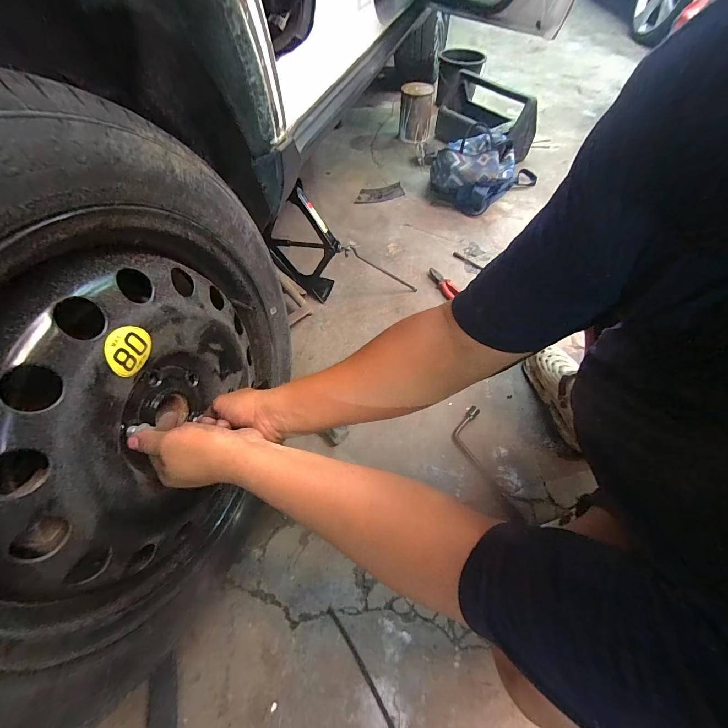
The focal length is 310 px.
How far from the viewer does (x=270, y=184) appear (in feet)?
1.73

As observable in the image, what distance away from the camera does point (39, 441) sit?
0.865 ft

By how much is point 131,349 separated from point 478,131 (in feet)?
5.13

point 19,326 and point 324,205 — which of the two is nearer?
point 19,326

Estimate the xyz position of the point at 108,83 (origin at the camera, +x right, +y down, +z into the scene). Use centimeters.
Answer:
(-34.0, -37.2, 41.8)

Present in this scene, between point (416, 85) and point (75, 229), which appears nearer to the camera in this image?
point (75, 229)

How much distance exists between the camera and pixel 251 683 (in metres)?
0.53

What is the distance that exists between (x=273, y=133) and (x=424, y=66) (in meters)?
2.01

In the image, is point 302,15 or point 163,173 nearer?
point 163,173

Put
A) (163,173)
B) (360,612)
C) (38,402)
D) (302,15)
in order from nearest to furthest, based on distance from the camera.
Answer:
(38,402)
(163,173)
(360,612)
(302,15)

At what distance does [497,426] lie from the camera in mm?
790

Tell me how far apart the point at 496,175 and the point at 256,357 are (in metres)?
1.16

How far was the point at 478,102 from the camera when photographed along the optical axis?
62.62 inches

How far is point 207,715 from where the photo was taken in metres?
0.51

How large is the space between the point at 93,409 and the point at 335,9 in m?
1.40

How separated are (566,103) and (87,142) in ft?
8.37

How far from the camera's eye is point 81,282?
11.76 inches

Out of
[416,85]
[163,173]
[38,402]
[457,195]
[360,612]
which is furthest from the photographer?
[416,85]

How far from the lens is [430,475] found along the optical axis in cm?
73.7

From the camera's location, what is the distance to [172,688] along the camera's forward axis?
0.53 metres

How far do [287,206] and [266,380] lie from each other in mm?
793

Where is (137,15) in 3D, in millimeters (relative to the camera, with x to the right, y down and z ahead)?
(-255, -392, 354)

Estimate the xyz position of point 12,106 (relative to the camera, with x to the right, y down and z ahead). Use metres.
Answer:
(-0.247, -0.181, 0.221)
